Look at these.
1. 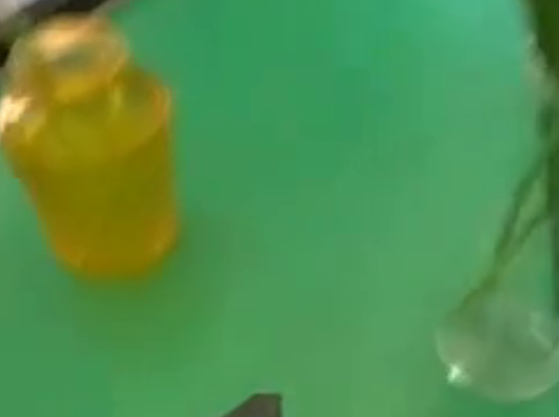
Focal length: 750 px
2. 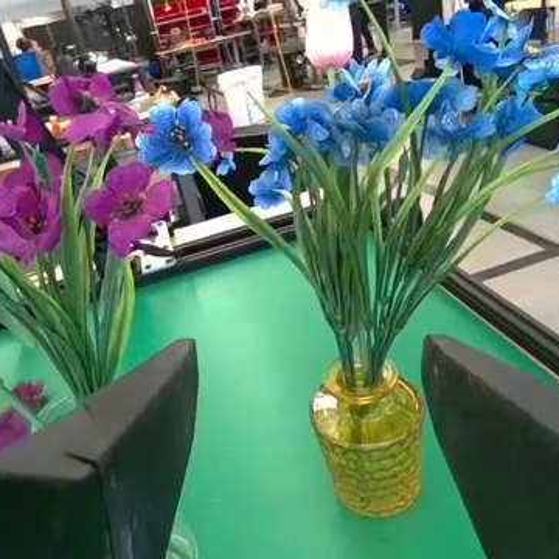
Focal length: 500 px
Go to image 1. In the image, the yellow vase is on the left.
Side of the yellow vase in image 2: right.
